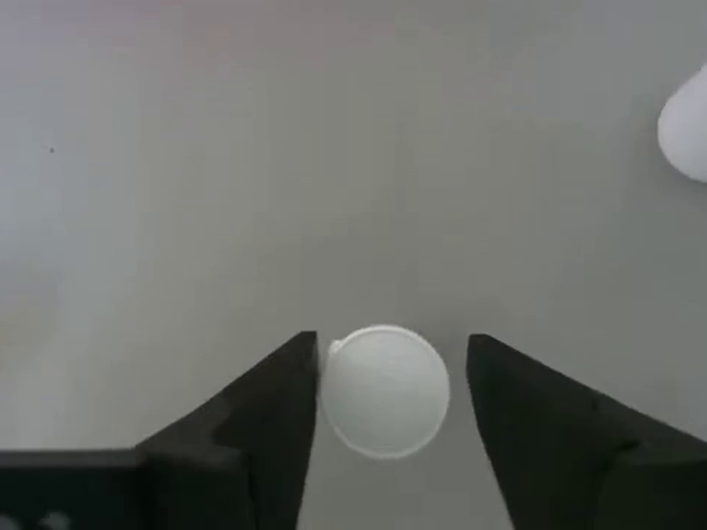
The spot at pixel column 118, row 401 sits 16 cm from the camera.
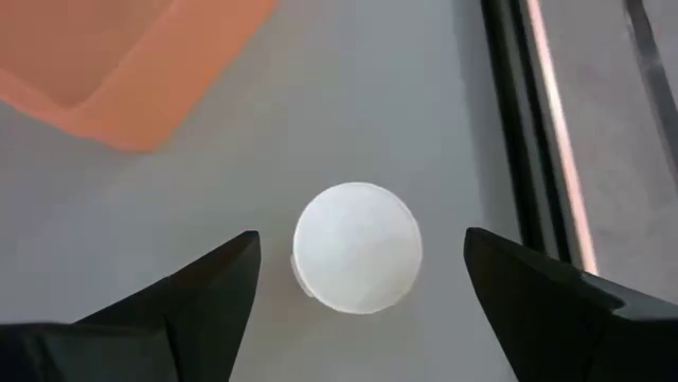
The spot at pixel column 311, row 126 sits 19 cm from the camera.
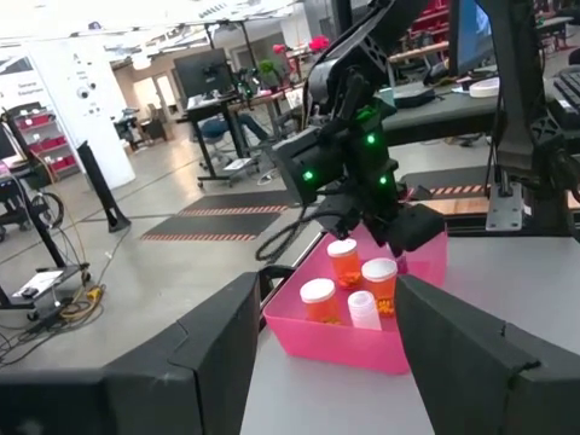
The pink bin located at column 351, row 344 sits 43 cm from the camera.
